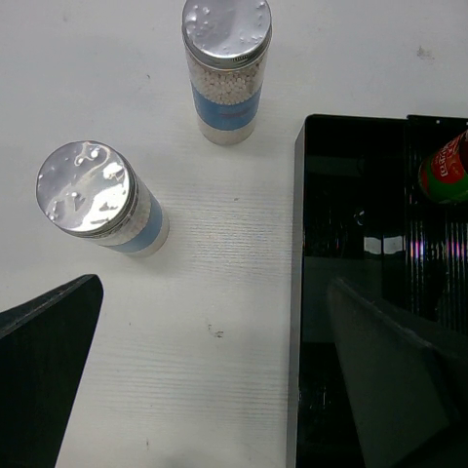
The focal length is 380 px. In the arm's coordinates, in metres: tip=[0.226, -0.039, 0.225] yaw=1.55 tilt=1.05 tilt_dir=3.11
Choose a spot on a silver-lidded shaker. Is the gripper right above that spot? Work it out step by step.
Silver-lidded shaker: pixel (226, 33)
Going straight down, the gripper lands at: (218, 294)
Error right in the picture ≈ 0.004 m
Error up in the picture ≈ 0.158 m
Picture right, in the arm's axes = (cos(yaw), sin(yaw)) = (cos(1.55), sin(1.55)) = (0.021, 1.000)
Picture up, in the arm's axes = (-sin(yaw), cos(yaw)) = (-1.000, 0.021)
Move = error right * picture right + error up * picture up = 0.004 * (0.021, 1.000) + 0.158 * (-1.000, 0.021) = (-0.158, 0.007) m
New position = tip + move = (0.226, -0.039) + (-0.158, 0.007) = (0.068, -0.032) m
Distance to move = sqrt((-0.158)^2 + 0.007^2) = 0.158 m
Lined up (within 0.02 m)? 0.158 >= 0.02, so no
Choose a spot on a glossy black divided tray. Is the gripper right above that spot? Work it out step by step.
Glossy black divided tray: pixel (462, 265)
Going straight down, the gripper lands at: (218, 294)
Error right in the picture ≈ 0.229 m
Error up in the picture ≈ 0.029 m
Picture right, in the arm's axes = (cos(yaw), sin(yaw)) = (cos(1.55), sin(1.55)) = (0.021, 1.000)
Picture up, in the arm's axes = (-sin(yaw), cos(yaw)) = (-1.000, 0.021)
Move = error right * picture right + error up * picture up = 0.229 * (0.021, 1.000) + 0.029 * (-1.000, 0.021) = (-0.024, 0.230) m
New position = tip + move = (0.226, -0.039) + (-0.024, 0.230) = (0.202, 0.191) m
Distance to move = sqrt((-0.024)^2 + 0.230^2) = 0.231 m
Lined up (within 0.02 m)? 0.231 >= 0.02, so no
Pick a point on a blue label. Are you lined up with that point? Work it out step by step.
Blue label: pixel (219, 116)
Going straight down, the gripper lands at: (218, 294)
Error right in the picture ≈ -0.001 m
Error up in the picture ≈ 0.145 m
Picture right, in the arm's axes = (cos(yaw), sin(yaw)) = (cos(1.55), sin(1.55)) = (0.021, 1.000)
Picture up, in the arm's axes = (-sin(yaw), cos(yaw)) = (-1.000, 0.021)
Move = error right * picture right + error up * picture up = -0.001 * (0.021, 1.000) + 0.145 * (-1.000, 0.021) = (-0.145, 0.002) m
New position = tip + move = (0.226, -0.039) + (-0.145, 0.002) = (0.081, -0.037) m
Distance to move = sqrt((-0.145)^2 + 0.002^2) = 0.145 m
Lined up (within 0.02 m)? 0.145 >= 0.02, so no
